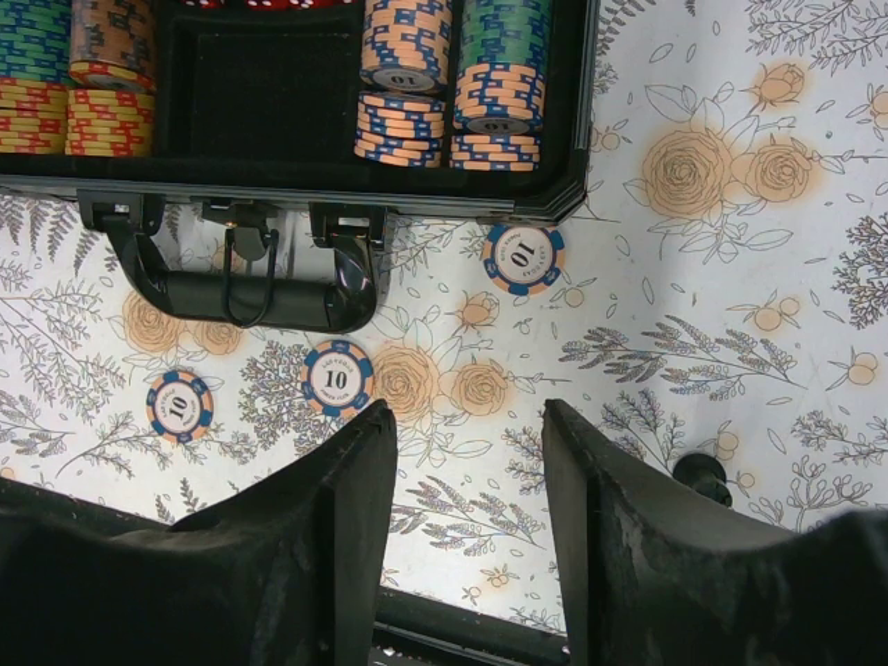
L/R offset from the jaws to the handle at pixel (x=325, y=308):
Left 0.071 metres
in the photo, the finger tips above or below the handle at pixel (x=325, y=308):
Below
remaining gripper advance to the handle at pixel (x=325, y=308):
0.117 metres
